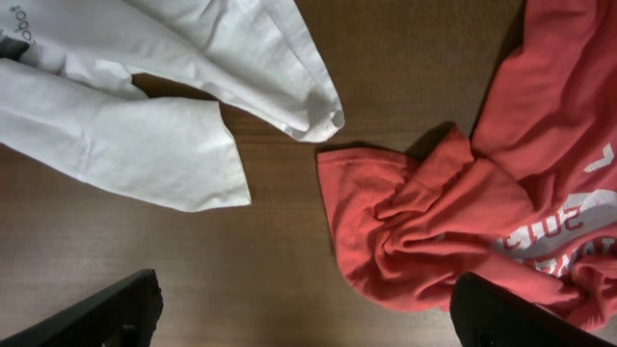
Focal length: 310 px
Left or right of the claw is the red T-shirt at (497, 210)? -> Right.
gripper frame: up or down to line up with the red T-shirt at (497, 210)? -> Down.
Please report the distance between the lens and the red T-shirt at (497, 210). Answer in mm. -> 303 mm.
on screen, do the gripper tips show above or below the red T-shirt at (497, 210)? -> Below.
